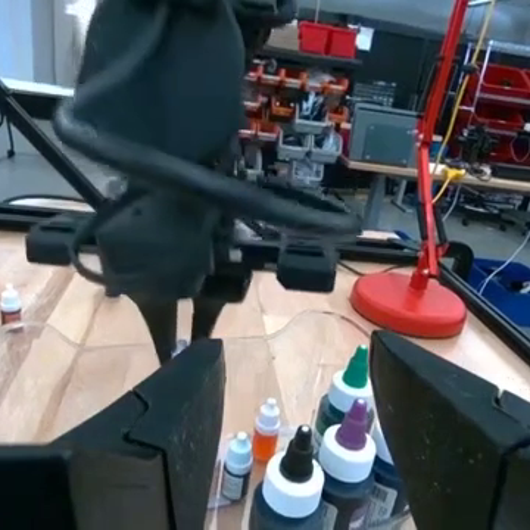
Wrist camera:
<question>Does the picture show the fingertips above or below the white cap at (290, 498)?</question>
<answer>above</answer>
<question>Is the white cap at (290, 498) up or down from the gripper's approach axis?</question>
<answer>down</answer>
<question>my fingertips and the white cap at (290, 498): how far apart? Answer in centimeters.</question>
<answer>14.9</answer>
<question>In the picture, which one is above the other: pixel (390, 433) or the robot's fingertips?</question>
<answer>the robot's fingertips</answer>
